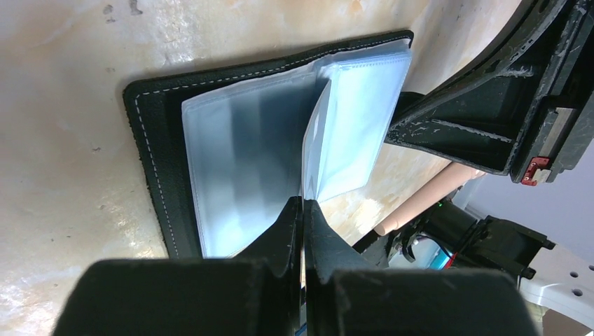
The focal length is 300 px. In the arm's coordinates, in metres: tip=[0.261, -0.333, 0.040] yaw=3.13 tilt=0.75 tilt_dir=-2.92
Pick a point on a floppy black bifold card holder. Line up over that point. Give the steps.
Floppy black bifold card holder: pixel (155, 96)
Spot straight below the gripper: (270, 181)
Gap right in the image ≈ -0.043 m
Gap up in the image ≈ 0.067 m
Image right, in the arm's axes = (cos(yaw), sin(yaw)) = (cos(3.13), sin(3.13)) = (-1.000, 0.012)
Image up, in the arm's axes = (-sin(yaw), cos(yaw)) = (-0.012, -1.000)
Move = gap right × image right + gap up × image up = -0.043 × (-1.000, 0.012) + 0.067 × (-0.012, -1.000) = (0.042, -0.068) m
Target = tip + move = (0.261, -0.333) + (0.042, -0.068) = (0.303, -0.401) m
Length of the move = √(0.042² + (-0.068)²) = 0.080 m
Lined up already (within 0.02 m)? 0.080 ≥ 0.02, so no
